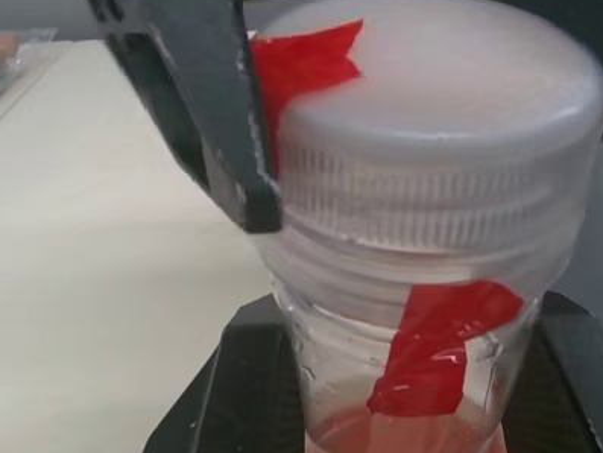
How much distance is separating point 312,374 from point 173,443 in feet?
0.056

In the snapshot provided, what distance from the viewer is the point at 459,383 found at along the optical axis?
6.3 cm

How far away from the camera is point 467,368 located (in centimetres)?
6.2

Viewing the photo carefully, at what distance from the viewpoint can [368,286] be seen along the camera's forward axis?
0.180ft

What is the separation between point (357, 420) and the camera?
69 mm

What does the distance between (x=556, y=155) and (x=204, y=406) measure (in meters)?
0.042

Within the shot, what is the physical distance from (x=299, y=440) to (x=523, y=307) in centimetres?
3.1

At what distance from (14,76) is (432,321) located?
0.623 m

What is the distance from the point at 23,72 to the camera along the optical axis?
60.8 cm

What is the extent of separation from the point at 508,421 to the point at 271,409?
3.4cm

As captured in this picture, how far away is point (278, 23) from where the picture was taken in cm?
6.6

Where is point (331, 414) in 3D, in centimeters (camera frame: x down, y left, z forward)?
(2.2, -0.4, 7.1)

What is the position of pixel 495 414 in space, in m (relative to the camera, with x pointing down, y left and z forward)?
(0.023, -0.024, 0.071)

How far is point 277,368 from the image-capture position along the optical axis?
0.216ft

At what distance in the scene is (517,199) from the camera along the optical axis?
5.0cm

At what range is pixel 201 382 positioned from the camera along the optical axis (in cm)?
6.7

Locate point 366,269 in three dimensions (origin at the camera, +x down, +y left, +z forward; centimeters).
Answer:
(0.4, -0.6, 5.4)

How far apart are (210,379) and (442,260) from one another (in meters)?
0.030
